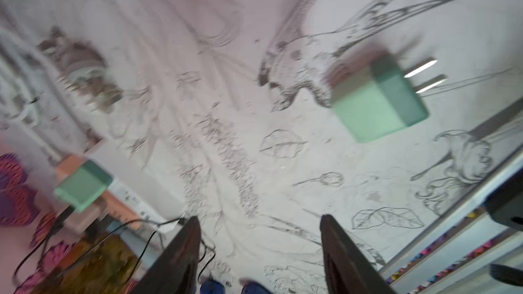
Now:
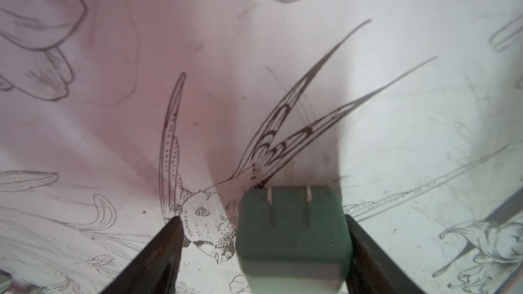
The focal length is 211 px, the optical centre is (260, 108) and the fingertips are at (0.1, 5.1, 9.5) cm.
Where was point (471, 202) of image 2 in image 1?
[468, 111]
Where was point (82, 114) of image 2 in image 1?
out of view
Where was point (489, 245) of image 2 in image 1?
[461, 159]
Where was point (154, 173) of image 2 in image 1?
[290, 8]
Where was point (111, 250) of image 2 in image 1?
[204, 69]
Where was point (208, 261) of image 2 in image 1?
[266, 107]
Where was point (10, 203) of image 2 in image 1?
out of view
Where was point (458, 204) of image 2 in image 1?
[459, 110]
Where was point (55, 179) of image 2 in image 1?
out of view
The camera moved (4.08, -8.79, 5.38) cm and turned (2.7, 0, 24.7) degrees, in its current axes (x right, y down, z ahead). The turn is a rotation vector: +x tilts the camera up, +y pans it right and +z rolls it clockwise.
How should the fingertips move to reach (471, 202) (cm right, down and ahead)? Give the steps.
Same point in image 1: (468, 111)
Lens distortion: small
Without the rotation = (468, 111) rotated by (-2.7, 0, -24.7) degrees = (451, 34)
Disparity in y = 34 - 202 = -168 px
Pixels from centre = 34 - 108 = -74 px
Depth = (focal length * move down - pixels from centre * move ahead) / disparity = (211 * (-8.79) - (-74) * 5.38) / (-168) = (-1854.69 - (-398.12)) / (-168) = -1456.57 / (-168) = 8.7 cm
Right of the camera: about 8.8 cm
Down from the camera: about 3.6 cm
Offset = (right, down, depth) - fingertips = (8.8, 3.6, 8.7) - (0.1, 5.1, 9.5) = (8.7, -1.5, -0.8) cm
Is that point where the fingertips would close? no
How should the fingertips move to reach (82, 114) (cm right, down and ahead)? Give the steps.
Same point in image 1: out of view, so can't triangulate
Depth by eye: about 8.0 cm
Right of the camera = (x - centre x) * depth / focal length = (82 - 260) * 8.0 / 211 = -6.7 cm
Down from the camera = (y - centre y) * depth / focal length = (114 - 108) * 8.0 / 211 = 0.2 cm
Offset = (right, down, depth) - fingertips = (-6.7, 0.2, 8.0) - (0.1, 5.1, 9.5) = (-6.8, -4.9, -1.5) cm
Is that point where the fingertips would close? no
